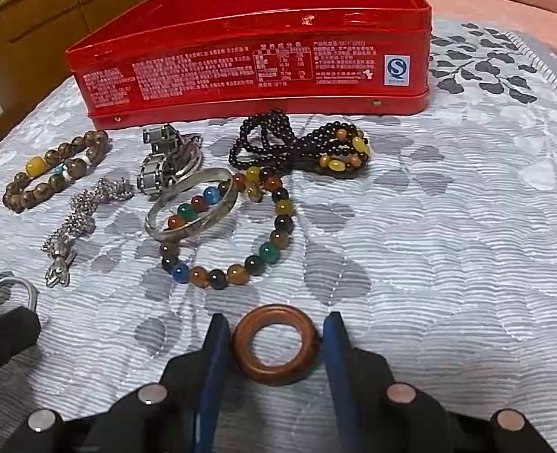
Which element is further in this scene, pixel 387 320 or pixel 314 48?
pixel 314 48

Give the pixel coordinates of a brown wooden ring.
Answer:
[275,344]

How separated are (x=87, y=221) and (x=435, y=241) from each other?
171 millimetres

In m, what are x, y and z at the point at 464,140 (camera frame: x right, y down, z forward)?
(0.107, -0.050, 0.191)

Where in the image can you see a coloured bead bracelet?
[233,232]

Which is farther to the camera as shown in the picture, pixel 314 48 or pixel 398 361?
pixel 314 48

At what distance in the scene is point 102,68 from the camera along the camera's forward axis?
0.218 m

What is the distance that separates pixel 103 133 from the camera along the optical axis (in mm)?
235

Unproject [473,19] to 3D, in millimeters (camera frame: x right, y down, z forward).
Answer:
(384, -410, 574)

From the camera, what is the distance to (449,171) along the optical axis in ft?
0.577

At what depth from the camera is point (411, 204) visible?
16.2 cm

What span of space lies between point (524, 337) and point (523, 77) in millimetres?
244

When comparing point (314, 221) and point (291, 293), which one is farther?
point (314, 221)

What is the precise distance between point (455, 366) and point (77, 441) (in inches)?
4.49

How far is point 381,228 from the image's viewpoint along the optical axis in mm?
155

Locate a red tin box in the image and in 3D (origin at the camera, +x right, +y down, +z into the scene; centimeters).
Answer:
[251, 69], at (-1.6, -9.5, 21.0)

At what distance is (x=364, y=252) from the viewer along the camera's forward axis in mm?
148

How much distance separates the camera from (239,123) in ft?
0.754

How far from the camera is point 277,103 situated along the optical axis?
0.225 m
